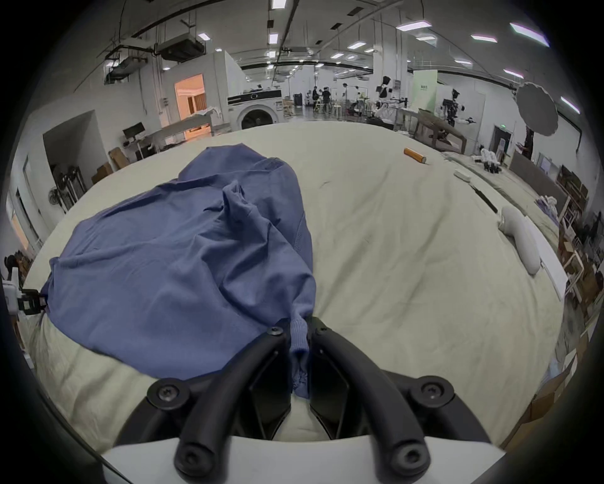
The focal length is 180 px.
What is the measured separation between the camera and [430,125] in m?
1.218

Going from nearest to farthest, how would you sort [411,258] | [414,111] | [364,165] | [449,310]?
[449,310]
[411,258]
[364,165]
[414,111]

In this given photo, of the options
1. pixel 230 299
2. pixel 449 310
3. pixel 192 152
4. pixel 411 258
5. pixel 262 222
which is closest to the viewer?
pixel 449 310

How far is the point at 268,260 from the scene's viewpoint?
7.95 inches

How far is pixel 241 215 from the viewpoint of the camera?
240 millimetres

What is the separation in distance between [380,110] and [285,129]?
4.586 metres

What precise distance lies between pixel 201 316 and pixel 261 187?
18.3cm

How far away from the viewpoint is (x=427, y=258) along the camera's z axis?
0.152 metres

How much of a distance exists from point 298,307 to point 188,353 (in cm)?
13.4

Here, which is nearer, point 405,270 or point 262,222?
point 405,270

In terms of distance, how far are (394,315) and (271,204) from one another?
0.642ft

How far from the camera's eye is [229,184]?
28.2 centimetres

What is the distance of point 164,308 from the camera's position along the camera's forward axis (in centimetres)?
16.2

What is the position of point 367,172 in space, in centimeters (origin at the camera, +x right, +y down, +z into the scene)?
(11.8, -12.6, 29.6)

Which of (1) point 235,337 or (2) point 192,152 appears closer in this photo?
(1) point 235,337

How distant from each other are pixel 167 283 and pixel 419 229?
322 millimetres

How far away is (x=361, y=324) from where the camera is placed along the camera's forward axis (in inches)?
4.53

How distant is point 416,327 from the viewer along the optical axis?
10.8cm

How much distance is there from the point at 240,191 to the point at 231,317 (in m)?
0.200

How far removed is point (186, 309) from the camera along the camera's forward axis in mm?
167

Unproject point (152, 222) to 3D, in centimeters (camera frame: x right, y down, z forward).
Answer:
(-30.9, -4.1, 28.3)

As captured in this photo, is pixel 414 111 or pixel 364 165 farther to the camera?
pixel 414 111

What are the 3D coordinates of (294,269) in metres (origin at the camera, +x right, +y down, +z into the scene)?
(-0.007, 0.028, 0.181)
